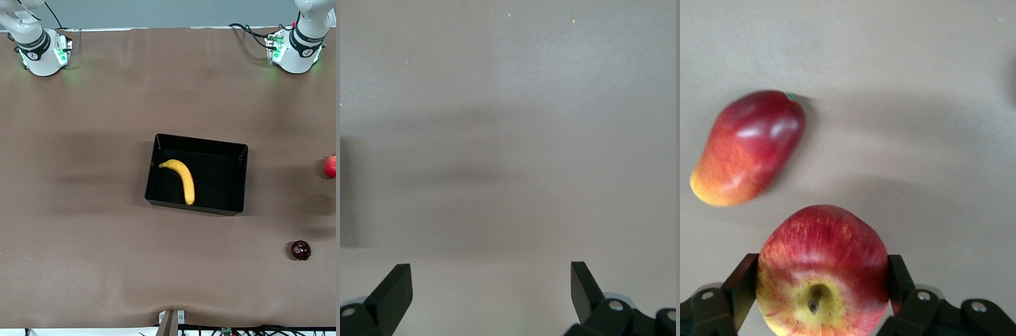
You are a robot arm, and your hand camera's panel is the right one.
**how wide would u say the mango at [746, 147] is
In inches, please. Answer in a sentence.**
The real-world width of the mango at [746, 147] is close to 2.5 inches.

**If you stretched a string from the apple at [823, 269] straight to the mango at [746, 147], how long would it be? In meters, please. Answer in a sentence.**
The real-world distance between the apple at [823, 269] and the mango at [746, 147] is approximately 0.122 meters.

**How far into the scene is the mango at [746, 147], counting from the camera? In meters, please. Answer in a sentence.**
From the lens, the mango at [746, 147] is about 0.208 meters away.

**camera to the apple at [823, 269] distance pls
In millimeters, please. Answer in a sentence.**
Looking through the camera, the apple at [823, 269] is about 127 millimeters away.

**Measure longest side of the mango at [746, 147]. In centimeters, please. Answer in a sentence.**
Measured end to end, the mango at [746, 147] is approximately 11.5 centimeters.

